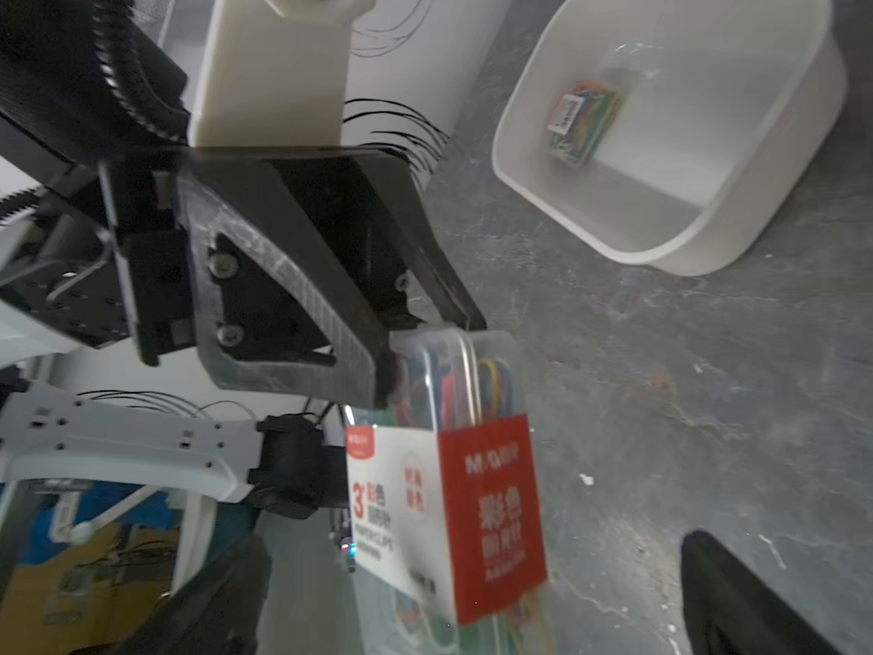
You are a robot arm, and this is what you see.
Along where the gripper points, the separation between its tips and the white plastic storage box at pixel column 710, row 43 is 301 mm.
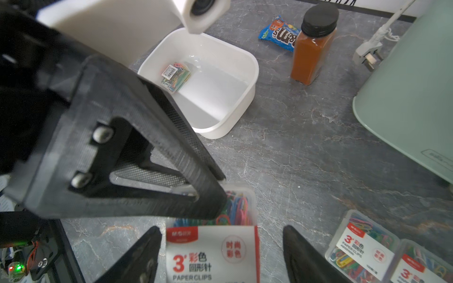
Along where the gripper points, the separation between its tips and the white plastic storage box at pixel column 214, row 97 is 283 mm.
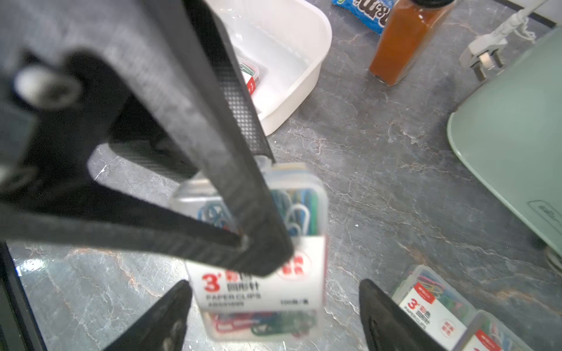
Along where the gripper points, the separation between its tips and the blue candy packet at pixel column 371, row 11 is 273 mm.
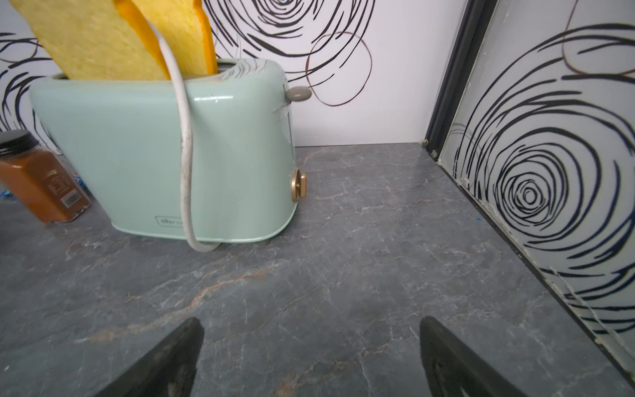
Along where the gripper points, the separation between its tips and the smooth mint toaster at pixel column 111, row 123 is 123 mm.
